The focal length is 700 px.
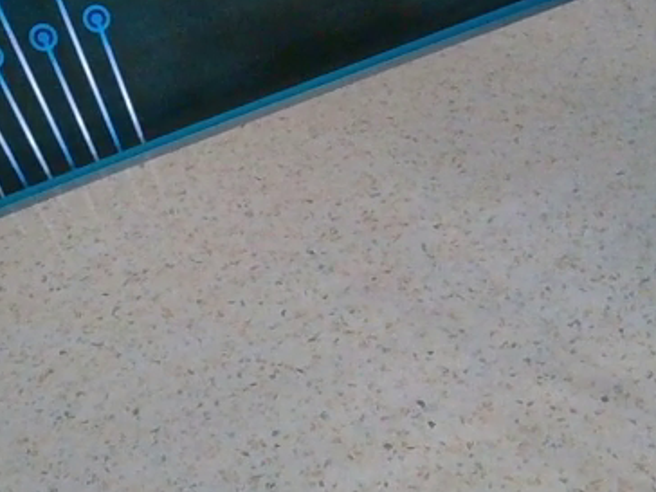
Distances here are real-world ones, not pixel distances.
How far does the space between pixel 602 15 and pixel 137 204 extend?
14.46 inches

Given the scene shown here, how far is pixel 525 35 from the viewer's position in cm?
54.4

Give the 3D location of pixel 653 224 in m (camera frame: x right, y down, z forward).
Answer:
(0.172, -0.011, 0.386)

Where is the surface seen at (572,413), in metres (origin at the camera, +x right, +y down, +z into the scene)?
(0.106, 0.073, 0.307)

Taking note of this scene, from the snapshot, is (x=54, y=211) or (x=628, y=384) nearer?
(x=628, y=384)

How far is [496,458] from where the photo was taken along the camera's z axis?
0.971 ft

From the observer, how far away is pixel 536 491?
0.283 meters

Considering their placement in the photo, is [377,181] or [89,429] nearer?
[89,429]

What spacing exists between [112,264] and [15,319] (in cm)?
6.5

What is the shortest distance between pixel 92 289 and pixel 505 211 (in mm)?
242

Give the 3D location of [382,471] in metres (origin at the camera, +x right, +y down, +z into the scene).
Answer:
(0.024, 0.097, 0.297)

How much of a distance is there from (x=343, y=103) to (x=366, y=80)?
0.031m

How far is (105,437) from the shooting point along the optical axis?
1.070 ft

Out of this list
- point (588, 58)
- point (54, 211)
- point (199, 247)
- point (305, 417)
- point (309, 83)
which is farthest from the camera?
point (309, 83)

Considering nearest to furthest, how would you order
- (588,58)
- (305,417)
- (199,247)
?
(305,417) < (199,247) < (588,58)

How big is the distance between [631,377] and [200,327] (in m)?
0.211

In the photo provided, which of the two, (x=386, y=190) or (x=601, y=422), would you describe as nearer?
(x=601, y=422)

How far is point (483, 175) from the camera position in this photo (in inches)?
17.05

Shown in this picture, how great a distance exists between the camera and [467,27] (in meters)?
0.581

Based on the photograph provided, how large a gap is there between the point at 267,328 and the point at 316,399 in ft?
0.174

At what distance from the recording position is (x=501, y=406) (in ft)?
1.031

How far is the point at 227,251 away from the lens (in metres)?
0.413

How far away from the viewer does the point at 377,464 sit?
30.0 centimetres
